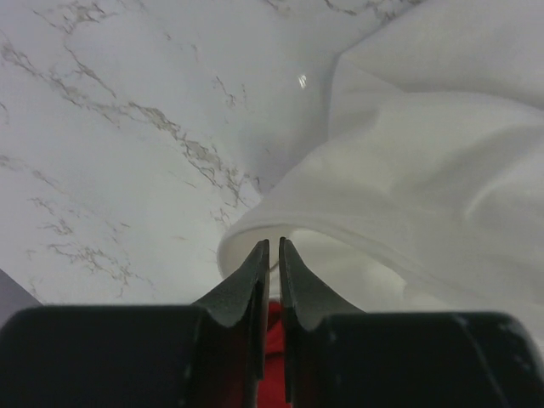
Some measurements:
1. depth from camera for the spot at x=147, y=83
It's 196 mm away.
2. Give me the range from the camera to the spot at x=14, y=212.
275 mm.
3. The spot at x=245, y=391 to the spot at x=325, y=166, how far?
Straight line: 143 mm.
